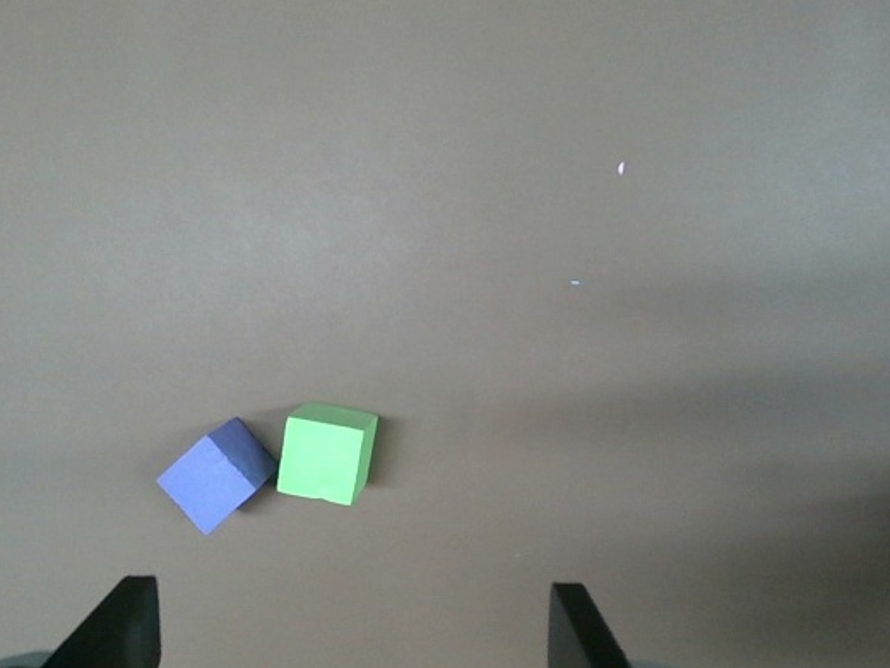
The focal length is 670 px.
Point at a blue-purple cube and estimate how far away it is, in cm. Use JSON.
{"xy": [223, 470], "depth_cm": 51.5}
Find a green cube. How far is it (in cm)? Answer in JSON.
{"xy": [329, 439], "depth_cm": 49.9}
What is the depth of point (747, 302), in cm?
50.2
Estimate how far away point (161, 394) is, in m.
0.576
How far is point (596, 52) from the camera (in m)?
0.490
